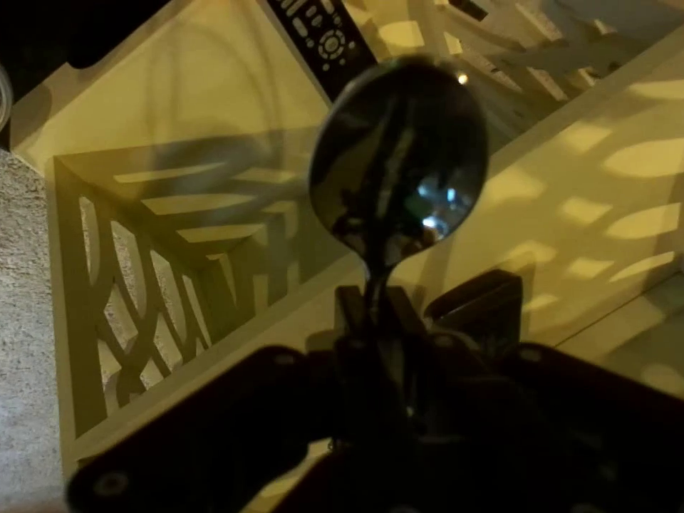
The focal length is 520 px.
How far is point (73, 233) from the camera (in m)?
0.442
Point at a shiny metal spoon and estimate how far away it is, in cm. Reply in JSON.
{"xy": [400, 154], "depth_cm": 12.9}
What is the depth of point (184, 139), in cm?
54.5
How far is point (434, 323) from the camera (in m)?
0.293
